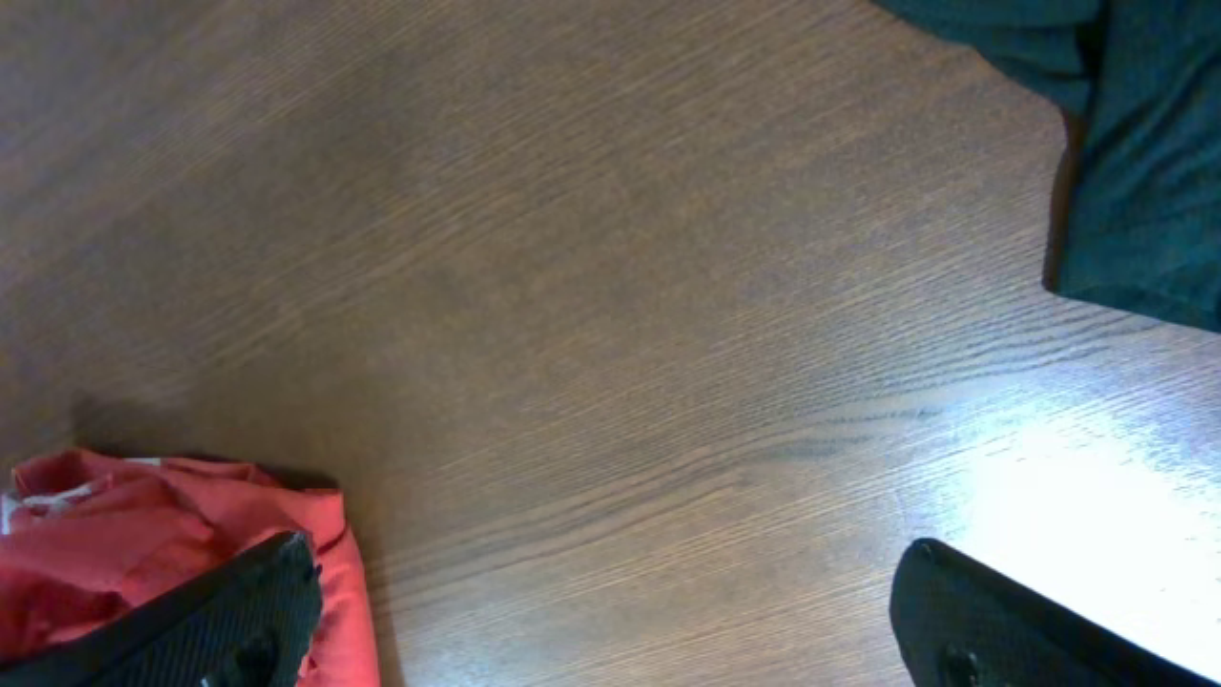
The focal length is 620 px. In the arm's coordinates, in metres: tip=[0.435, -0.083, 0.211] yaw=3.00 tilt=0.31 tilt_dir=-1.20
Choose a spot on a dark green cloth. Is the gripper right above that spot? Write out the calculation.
Dark green cloth: at (1117, 56)
Going straight down, the gripper lands at: (675, 342)
Gap right in the image ≈ 0.171 m
Gap up in the image ≈ 0.123 m
Image right, in the arm's axes = (cos(yaw), sin(yaw)) = (cos(3.00), sin(3.00)) = (-0.990, 0.141)
Image up, in the arm's axes = (-sin(yaw), cos(yaw)) = (-0.141, -0.990)
Move = gap right × image right + gap up × image up = 0.171 × (-0.990, 0.141) + 0.123 × (-0.141, -0.990) = (-0.187, -0.098) m
New position = tip + move = (0.435, -0.083) + (-0.187, -0.098) = (0.248, -0.181) m
Length of the move = √((-0.187)² + (-0.098)²) = 0.211 m
Lined up (within 0.02 m)? 0.211 ≥ 0.02, so no
